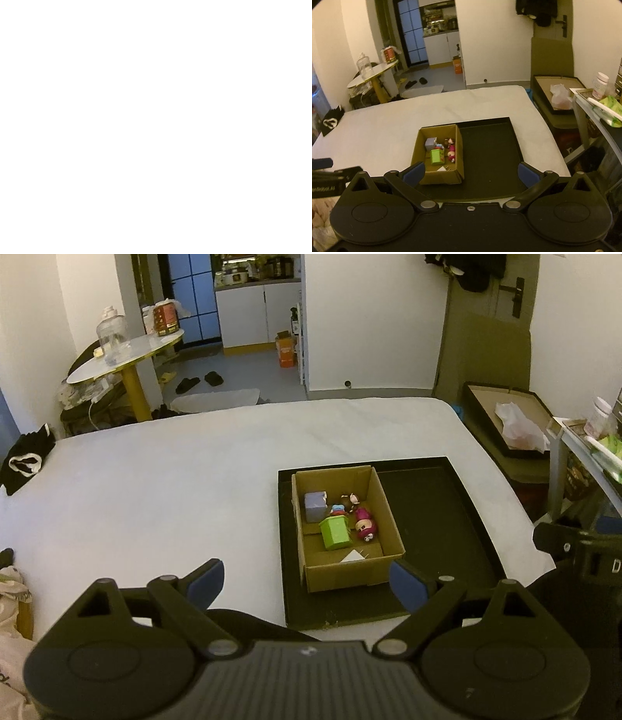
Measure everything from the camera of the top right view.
1. Find the real distance, not the image one, between the white bed seen at (380, 126) and the green block seen at (436, 157). Roughly is fine.
21 inches
2. For a two-finger grasp, how wide is the green block seen at (436, 157)? Roughly is fine.
Best guess: 2 inches.
3. Which of the two, the grey-lilac cube seen at (430, 144) or the shelf seen at (590, 111), is further from the camera?
Farther: the grey-lilac cube
4. How far into the scene is the green block seen at (436, 157), counting from the camera? Roughly is fine.
Approximately 19 inches.
